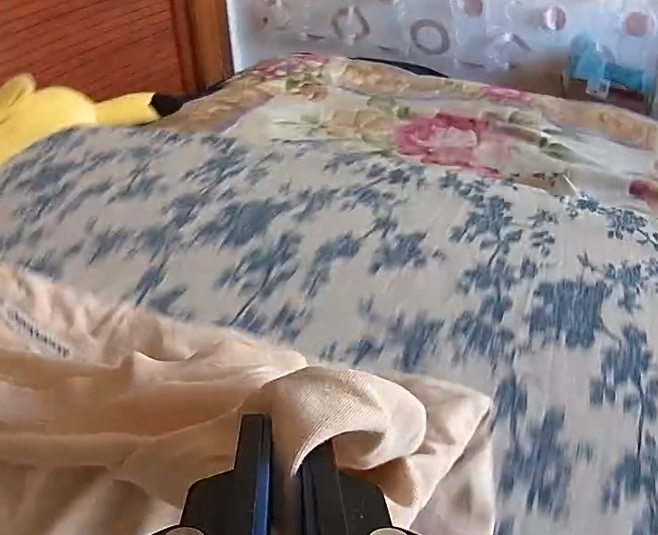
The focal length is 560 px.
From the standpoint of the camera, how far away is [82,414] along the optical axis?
0.507 ft

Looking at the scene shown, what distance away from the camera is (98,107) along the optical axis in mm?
915

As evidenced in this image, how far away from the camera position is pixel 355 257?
0.332 meters

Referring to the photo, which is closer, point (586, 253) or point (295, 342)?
point (295, 342)

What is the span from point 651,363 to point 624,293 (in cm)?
5.7

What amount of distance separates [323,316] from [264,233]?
9.2cm

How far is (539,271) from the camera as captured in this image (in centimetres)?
32.0

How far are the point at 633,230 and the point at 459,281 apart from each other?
0.507ft

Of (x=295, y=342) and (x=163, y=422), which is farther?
(x=295, y=342)

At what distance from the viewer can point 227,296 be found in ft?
1.018

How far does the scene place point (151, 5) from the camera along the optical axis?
1.229m

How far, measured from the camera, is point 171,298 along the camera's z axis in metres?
0.310

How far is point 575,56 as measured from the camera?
1.779 metres

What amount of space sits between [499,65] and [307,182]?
1.856 meters

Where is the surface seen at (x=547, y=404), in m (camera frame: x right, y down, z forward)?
(0.102, 0.062, 0.240)

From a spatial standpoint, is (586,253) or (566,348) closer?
(566,348)

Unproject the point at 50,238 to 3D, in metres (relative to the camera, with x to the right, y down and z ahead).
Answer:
(-0.200, -0.023, 0.368)

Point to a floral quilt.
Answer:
[468,125]
